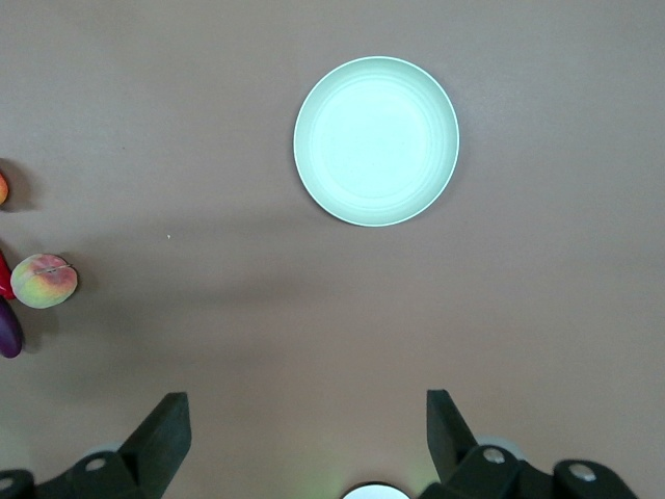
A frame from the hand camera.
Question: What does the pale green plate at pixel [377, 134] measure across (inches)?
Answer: From the image, the width of the pale green plate at pixel [377, 134] is estimated at 8.7 in.

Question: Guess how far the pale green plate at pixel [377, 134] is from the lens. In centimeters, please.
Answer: The z-distance from the camera to the pale green plate at pixel [377, 134] is 55.5 cm.

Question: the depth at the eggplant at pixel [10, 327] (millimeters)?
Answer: Measured from the camera, the eggplant at pixel [10, 327] is 625 mm away.

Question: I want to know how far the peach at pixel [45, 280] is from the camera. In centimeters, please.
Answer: The range from the camera to the peach at pixel [45, 280] is 56.6 cm.

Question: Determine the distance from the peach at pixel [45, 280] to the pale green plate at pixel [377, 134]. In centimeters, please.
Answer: The vector from the peach at pixel [45, 280] to the pale green plate at pixel [377, 134] has a length of 51.2 cm.

